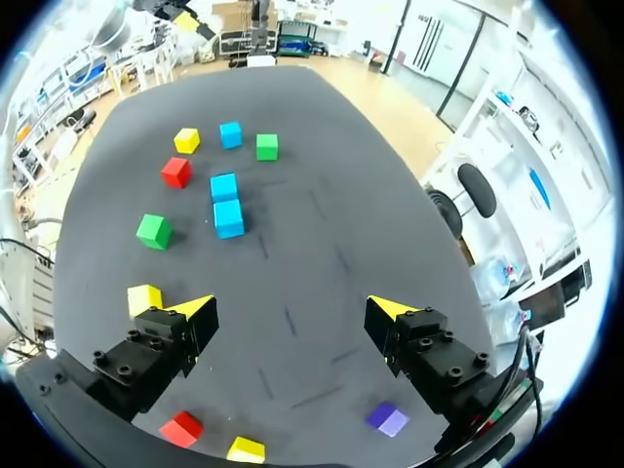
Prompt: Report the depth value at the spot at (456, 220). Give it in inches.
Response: 32.8

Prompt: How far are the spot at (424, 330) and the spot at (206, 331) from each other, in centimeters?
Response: 9.8

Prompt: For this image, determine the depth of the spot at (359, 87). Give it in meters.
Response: 2.263

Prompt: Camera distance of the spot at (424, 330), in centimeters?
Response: 6.2

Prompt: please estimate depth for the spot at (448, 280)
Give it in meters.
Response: 0.238

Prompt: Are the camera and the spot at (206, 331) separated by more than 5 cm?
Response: yep

